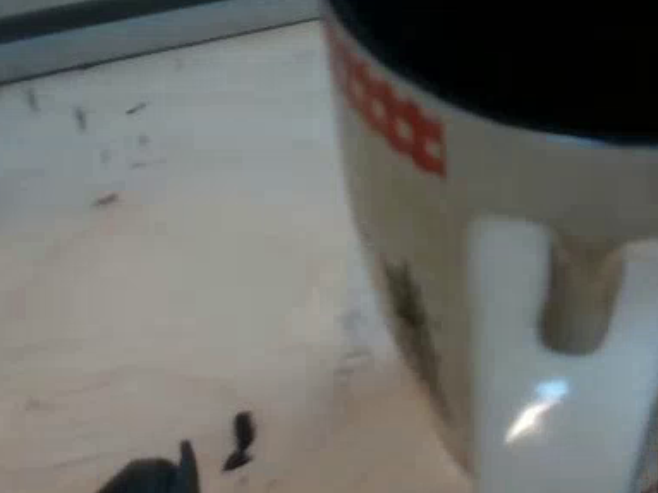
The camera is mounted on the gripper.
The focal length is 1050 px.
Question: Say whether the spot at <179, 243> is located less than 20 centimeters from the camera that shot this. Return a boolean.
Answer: false

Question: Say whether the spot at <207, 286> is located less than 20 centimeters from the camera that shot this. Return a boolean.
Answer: false

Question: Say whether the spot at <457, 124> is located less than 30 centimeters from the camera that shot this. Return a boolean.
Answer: true

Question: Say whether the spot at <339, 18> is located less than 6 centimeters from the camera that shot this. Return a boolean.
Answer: false

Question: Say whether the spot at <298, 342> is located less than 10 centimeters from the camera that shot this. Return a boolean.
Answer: false

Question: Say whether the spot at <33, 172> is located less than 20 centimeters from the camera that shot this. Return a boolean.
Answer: false

